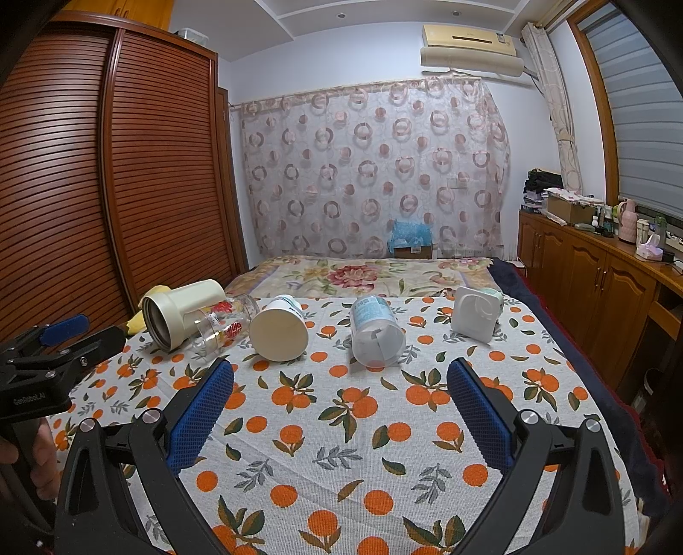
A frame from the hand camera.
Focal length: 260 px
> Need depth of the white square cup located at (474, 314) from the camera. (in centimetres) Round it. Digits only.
30
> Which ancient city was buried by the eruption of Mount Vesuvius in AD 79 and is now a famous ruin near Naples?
The city was Pompeii.
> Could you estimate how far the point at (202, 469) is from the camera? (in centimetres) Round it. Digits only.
16
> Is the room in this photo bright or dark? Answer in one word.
Bright
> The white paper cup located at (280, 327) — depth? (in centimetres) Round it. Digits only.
30
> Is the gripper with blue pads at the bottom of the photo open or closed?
The gripper is open, with its two jaws spread well apart.
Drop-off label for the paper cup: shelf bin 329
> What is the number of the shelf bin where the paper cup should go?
The paper cup should go in shelf bin 329.
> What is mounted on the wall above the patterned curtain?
An air conditioner
